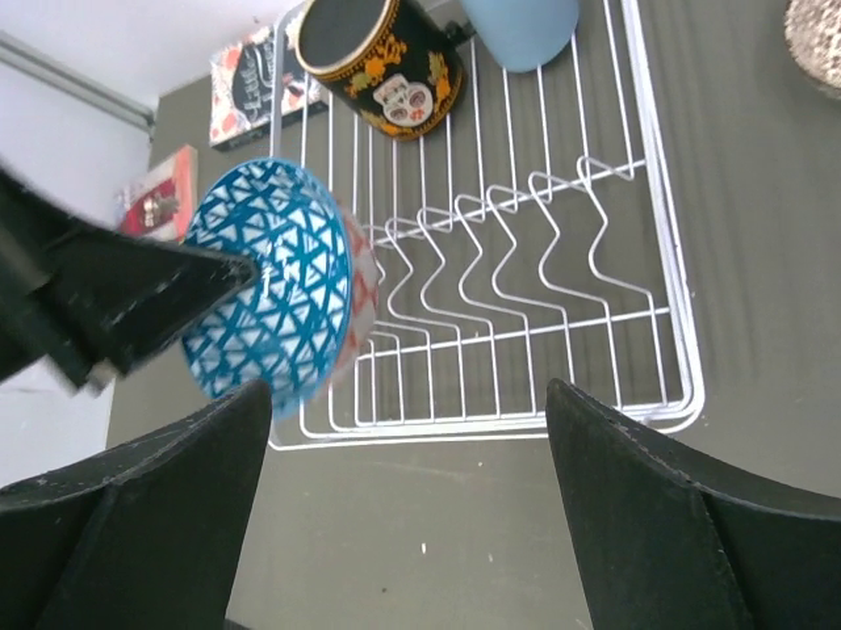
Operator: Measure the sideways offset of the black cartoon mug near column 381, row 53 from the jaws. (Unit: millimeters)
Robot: left 25
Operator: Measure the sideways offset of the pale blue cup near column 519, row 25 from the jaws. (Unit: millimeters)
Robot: right 81
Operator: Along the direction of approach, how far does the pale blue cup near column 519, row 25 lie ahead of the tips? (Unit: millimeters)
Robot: 343
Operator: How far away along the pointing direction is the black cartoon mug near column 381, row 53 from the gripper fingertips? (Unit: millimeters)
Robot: 330
